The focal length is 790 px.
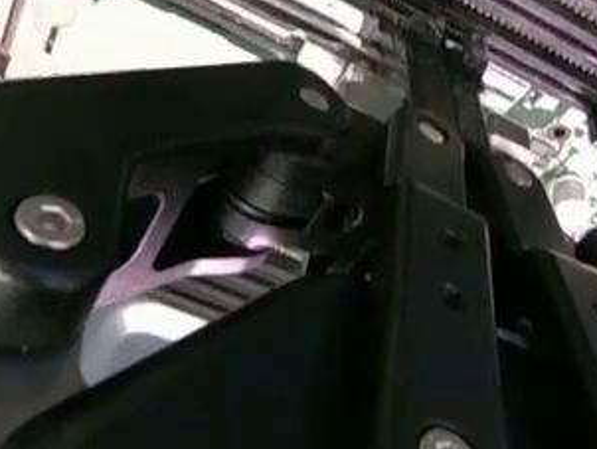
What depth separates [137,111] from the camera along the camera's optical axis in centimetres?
9.4

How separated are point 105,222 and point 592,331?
53 mm

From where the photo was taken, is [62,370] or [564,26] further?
[564,26]

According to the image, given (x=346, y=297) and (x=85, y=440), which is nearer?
(x=85, y=440)

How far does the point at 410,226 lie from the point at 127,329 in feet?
0.547

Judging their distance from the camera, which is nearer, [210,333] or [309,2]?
[210,333]

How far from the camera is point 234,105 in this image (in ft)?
0.337

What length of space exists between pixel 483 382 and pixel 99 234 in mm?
38

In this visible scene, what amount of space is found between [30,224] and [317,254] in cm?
4.8

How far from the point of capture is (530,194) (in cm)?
11.8

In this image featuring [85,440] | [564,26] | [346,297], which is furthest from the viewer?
[564,26]

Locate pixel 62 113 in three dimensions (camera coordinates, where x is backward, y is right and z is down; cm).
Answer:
(-8.8, -2.6, -1.2)

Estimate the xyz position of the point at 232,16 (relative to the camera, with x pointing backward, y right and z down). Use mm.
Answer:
(-150, -13, -40)

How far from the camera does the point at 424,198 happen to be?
0.095 metres

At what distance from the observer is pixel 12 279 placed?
0.070 metres

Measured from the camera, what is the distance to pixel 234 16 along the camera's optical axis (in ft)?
0.494

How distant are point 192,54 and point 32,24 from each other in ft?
0.109

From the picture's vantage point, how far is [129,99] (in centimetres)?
9.4

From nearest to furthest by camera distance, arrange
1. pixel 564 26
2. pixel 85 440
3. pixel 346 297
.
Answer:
pixel 85 440, pixel 346 297, pixel 564 26

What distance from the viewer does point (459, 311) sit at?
81 millimetres

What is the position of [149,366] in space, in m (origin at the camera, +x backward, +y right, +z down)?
(-0.071, -0.013, 0.012)

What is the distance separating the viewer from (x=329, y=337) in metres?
0.081

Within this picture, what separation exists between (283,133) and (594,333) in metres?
0.046
